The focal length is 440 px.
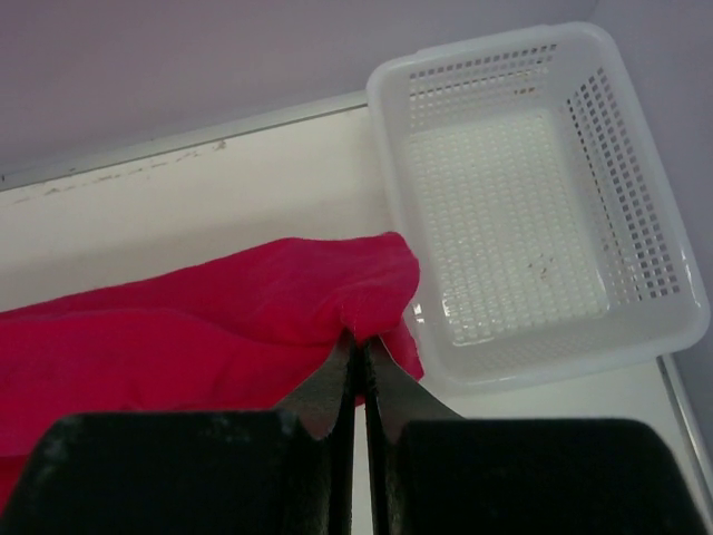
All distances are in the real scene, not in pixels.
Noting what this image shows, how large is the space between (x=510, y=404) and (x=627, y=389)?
0.131m

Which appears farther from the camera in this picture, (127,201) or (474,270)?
(127,201)

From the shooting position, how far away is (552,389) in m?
0.487

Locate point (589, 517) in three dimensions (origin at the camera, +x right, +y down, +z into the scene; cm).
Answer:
(1.5, 1.6, 2.9)

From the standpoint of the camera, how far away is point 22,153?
1.819ft

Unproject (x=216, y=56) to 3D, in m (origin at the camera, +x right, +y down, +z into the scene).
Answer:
(-0.161, -0.236, 0.469)

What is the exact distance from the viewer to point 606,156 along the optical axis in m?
0.480

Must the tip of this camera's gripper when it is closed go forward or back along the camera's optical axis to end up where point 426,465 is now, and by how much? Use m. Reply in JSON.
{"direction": "back", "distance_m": 0.116}

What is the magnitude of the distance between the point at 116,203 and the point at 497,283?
19.26 inches

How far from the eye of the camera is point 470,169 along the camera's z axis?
53.8 centimetres

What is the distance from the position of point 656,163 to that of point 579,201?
4.06 inches

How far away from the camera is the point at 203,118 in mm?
563

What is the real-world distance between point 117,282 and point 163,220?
0.095 m

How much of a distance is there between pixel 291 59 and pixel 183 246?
0.849 ft

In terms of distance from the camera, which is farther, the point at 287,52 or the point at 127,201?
the point at 127,201

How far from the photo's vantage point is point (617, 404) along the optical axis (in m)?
0.481

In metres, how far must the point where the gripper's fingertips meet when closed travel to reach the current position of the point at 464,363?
0.327

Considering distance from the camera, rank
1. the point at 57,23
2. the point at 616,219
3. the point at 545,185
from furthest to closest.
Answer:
the point at 545,185
the point at 616,219
the point at 57,23

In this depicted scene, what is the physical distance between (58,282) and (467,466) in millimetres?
646

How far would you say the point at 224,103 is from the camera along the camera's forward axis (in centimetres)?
54.4

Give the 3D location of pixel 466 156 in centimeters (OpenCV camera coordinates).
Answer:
(12.5, -14.6, 54.2)

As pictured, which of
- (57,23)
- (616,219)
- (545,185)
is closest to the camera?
(57,23)

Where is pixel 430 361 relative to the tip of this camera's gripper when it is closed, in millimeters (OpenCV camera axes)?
(61, 62, 252)

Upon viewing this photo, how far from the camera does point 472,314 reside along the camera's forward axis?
0.506m

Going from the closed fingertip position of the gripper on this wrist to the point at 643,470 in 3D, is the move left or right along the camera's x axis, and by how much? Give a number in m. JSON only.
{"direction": "right", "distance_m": 0.021}

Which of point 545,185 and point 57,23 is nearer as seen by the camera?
point 57,23

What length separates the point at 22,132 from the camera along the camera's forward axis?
516mm
